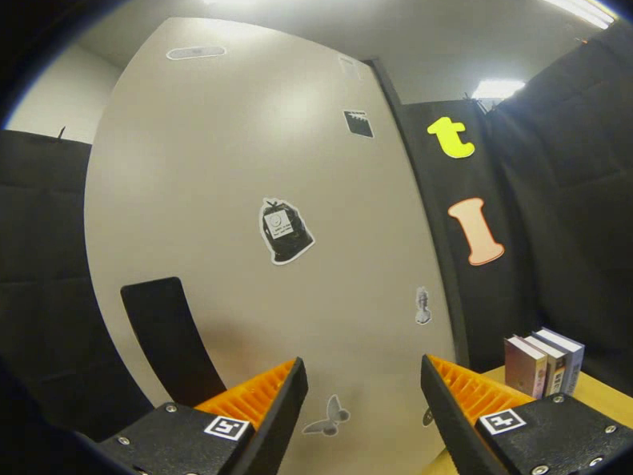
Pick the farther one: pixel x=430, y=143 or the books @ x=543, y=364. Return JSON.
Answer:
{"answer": "pixel x=430, y=143"}
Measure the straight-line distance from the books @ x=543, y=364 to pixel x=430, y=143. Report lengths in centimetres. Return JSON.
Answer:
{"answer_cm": 100.8}
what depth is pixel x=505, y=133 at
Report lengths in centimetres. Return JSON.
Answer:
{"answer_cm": 81.3}
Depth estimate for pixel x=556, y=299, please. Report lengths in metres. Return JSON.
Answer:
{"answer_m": 0.620}
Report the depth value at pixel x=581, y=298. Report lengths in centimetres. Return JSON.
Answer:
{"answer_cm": 51.4}
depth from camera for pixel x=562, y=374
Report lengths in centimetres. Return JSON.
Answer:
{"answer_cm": 23.8}
